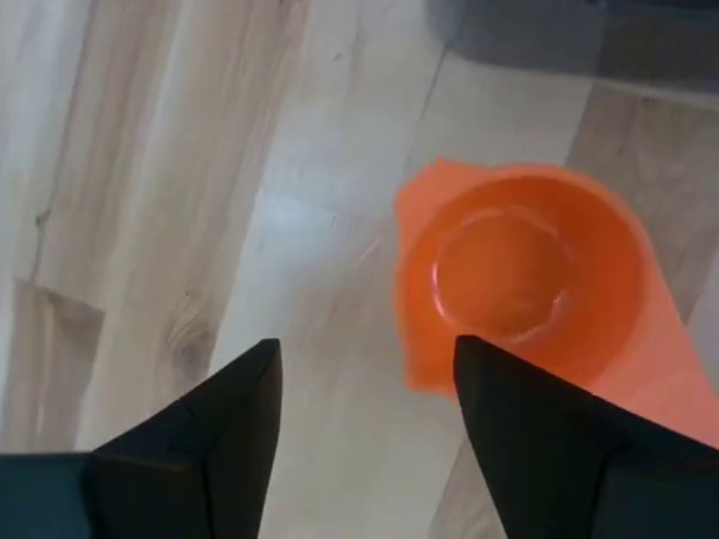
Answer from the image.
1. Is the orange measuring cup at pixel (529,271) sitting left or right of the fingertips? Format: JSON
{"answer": "right"}
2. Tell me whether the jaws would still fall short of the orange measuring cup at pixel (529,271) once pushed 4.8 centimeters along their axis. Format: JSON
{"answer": false}
